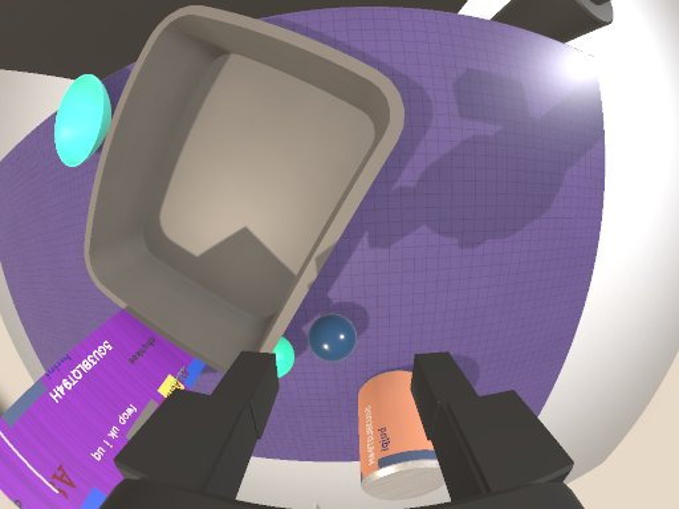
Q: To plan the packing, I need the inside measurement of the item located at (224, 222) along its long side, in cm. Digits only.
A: 18.6
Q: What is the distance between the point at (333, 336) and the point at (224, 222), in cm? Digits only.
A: 12.1
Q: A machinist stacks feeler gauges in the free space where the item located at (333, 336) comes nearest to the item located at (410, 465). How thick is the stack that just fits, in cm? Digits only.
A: 5.1
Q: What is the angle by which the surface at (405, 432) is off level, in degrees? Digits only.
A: 90
